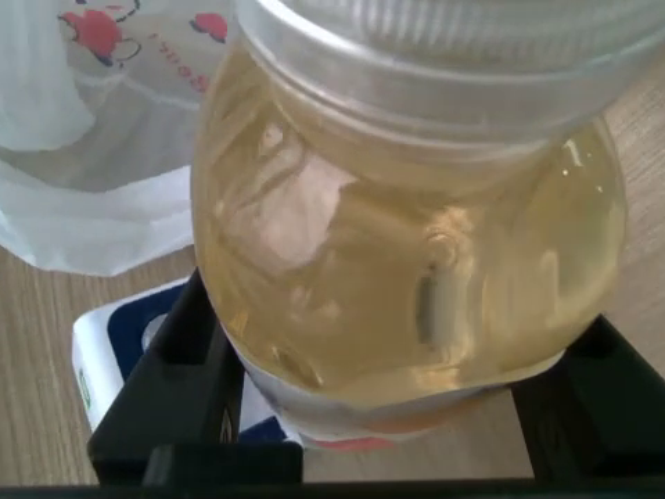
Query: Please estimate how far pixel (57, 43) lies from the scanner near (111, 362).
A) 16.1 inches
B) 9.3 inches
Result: B)
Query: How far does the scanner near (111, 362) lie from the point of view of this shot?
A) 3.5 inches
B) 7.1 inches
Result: B)
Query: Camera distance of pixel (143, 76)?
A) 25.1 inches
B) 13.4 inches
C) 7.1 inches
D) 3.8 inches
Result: B)
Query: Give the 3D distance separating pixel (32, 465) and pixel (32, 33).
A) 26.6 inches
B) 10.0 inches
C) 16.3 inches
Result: B)
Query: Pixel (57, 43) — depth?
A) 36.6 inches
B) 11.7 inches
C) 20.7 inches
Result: B)
